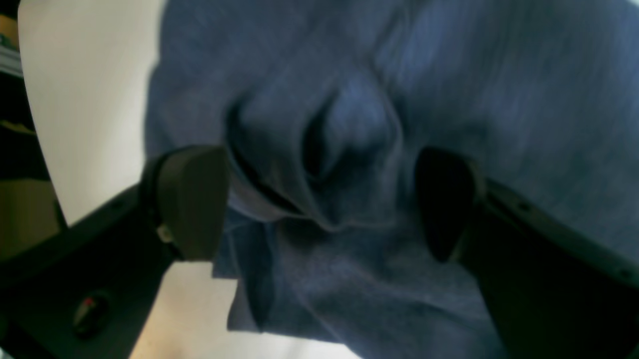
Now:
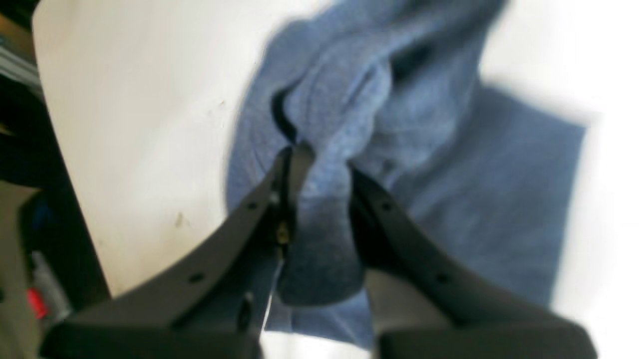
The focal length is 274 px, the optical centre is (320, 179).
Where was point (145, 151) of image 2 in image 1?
[105, 124]
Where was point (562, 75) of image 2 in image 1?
out of view
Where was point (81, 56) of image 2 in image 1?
[44, 30]
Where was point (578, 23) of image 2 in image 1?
out of view
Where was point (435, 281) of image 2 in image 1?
on the gripper
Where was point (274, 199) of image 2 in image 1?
on the gripper
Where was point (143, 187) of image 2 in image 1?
[107, 164]
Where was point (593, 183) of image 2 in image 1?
out of view
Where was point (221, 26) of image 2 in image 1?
out of view
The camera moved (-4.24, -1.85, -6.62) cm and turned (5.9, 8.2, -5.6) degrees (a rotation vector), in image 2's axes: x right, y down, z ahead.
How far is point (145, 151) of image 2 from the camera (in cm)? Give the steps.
In image 1: (105, 124)
Lens distortion: small
Without the rotation = (105, 124) rotated by (-5.9, -8.2, 5.6) degrees = (45, 123)
Disparity in x = 45 - 145 = -100 px
Pixels from centre = 45 - 320 = -275 px
Depth = (focal length * move right - pixels from centre * move ahead) / disparity = (274 * (-4.24) - (-275) * (-6.62)) / (-100) = (-1161.76 - 1820.5) / (-100) = -2982.26 / (-100) = 29.8 cm
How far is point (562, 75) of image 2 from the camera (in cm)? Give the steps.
In image 1: out of view, so can't triangulate
Depth by eye ≈ 22.2 cm
